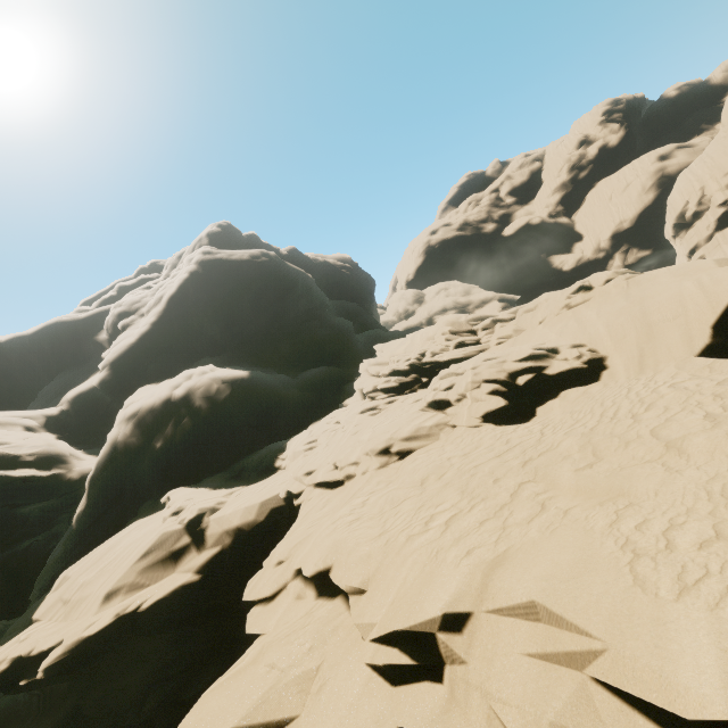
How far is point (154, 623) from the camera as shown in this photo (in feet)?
39.1

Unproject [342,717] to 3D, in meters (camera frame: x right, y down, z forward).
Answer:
(-0.21, 3.55, 3.66)

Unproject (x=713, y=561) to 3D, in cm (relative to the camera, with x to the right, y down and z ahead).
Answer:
(259, 146, 269)

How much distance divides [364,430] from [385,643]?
11472 millimetres

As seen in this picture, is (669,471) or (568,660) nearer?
(568,660)

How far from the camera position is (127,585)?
42.1ft

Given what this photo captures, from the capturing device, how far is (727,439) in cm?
438

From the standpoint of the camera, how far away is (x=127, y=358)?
3072 centimetres

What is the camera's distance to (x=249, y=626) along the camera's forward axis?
6746 millimetres

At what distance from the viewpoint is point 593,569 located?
10.3 feet

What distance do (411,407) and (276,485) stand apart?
21.8ft

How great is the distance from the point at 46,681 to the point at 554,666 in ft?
53.8

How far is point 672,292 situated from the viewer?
10000mm

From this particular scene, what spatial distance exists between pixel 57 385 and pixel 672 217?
85.4 m

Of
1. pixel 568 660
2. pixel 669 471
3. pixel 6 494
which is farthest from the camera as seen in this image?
pixel 6 494

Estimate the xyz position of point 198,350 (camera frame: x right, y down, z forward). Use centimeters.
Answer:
(-1562, -123, 3434)

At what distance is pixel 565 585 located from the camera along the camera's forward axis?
305 centimetres

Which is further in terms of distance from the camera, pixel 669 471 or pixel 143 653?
pixel 143 653

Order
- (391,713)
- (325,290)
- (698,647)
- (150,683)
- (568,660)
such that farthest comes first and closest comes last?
(325,290)
(150,683)
(391,713)
(568,660)
(698,647)

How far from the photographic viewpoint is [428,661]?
143 inches

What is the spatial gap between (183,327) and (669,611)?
38.0 m

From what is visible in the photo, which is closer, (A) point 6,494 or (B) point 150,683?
(B) point 150,683

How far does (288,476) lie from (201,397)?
9327 millimetres
